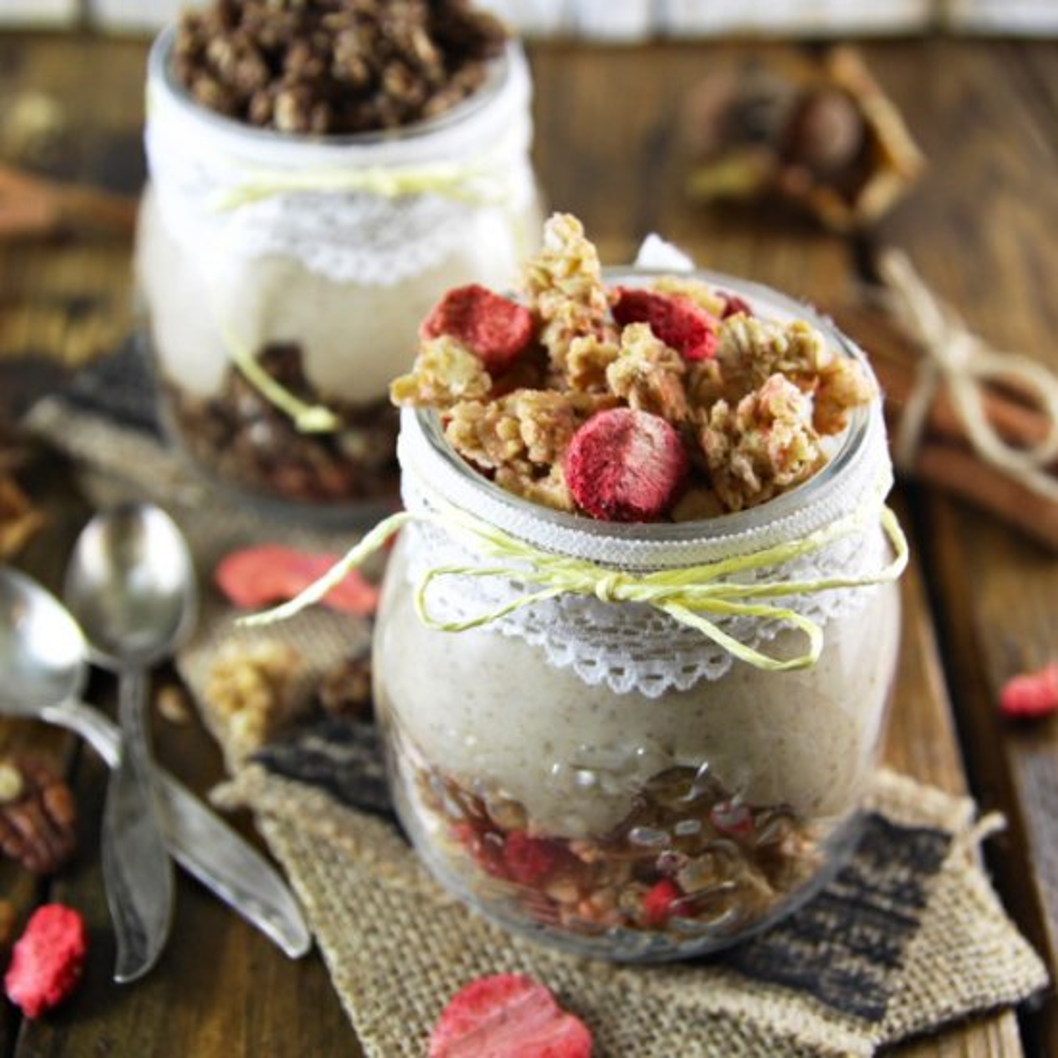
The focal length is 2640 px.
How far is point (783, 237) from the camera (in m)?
0.674
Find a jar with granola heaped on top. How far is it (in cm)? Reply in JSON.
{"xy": [635, 695], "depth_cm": 41.1}
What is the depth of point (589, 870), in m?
0.429
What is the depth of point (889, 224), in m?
0.680
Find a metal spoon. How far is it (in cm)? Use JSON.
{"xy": [125, 643], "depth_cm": 51.7}
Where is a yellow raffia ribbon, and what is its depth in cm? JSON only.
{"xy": [610, 583], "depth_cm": 39.3}
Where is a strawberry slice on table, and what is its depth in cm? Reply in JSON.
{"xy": [289, 579], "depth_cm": 54.1}
